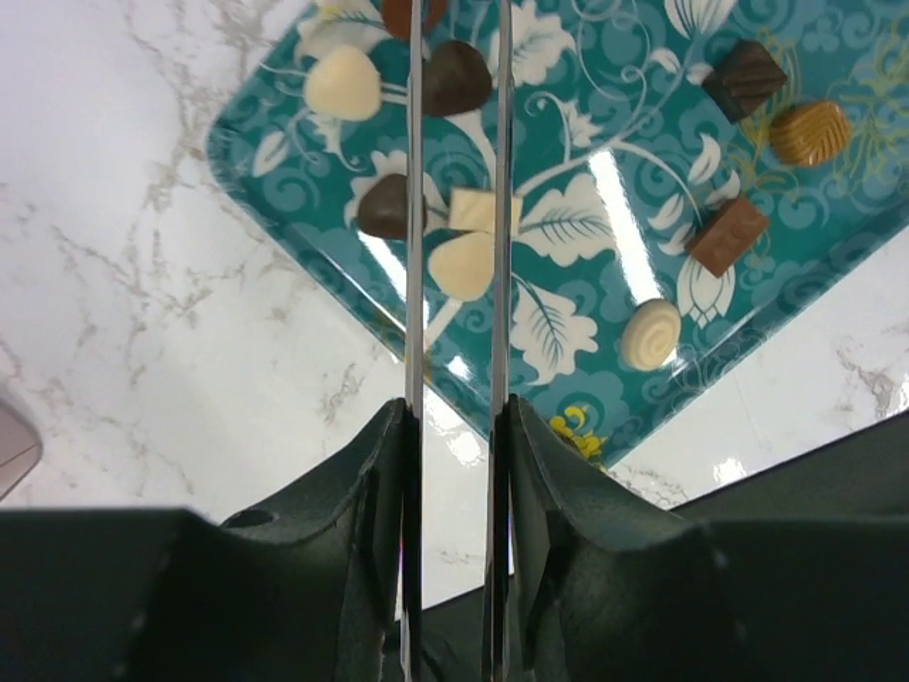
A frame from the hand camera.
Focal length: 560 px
Horizontally speaking, is the teal tray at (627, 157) right of the tool tip?
=> Yes.
Horizontally speaking, is the chocolate at (749, 77) right of the tool tip?
=> Yes.
find the forward offset of the chocolate at (749, 77) from the fingertips along the approach axis
=> 16.8 centimeters.
Does the TCP fall short of the teal tray after 9 centimeters along its heading?
=> Yes.
